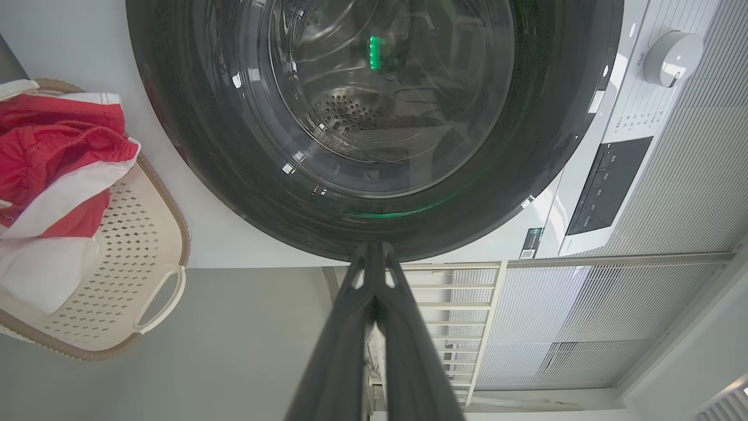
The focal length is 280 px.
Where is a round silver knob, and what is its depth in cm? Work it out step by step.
Position in the image: (672, 57)
Opposite edges: (664, 86), (680, 31)
Apparent size = √((680 − 664)² + (86 − 31)²) = 57 px
Physical size ≈ 5.6 cm
Depth = focal length × physical size ÷ apparent size = 280 × 5.6 ÷ 57 = 27.5 cm
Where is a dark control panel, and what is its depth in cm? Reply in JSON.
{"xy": [607, 187], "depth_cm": 39.0}
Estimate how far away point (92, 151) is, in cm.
29.0
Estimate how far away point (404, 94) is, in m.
0.343
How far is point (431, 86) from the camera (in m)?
0.334
